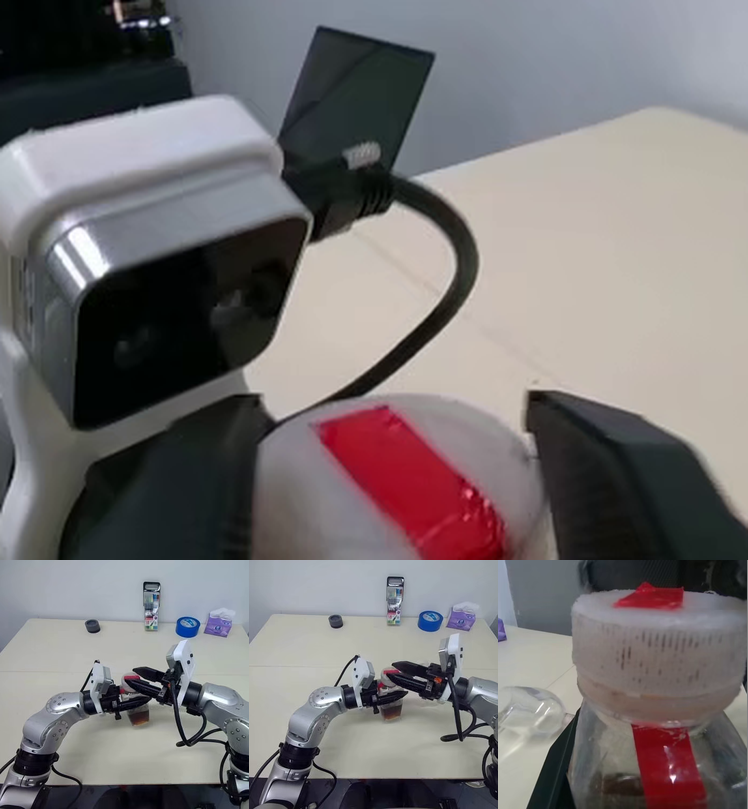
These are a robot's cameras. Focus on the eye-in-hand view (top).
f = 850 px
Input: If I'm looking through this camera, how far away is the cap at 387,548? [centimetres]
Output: I'd estimate 9.7 cm.
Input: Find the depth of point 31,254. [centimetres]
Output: Close to 10.5 cm.
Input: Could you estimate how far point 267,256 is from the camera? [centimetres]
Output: Point 267,256 sits about 11.9 cm away.
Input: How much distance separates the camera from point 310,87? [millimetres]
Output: It's roughly 1100 mm from the lens.
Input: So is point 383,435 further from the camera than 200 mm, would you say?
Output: Nope.
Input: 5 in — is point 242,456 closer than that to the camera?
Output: Yep.
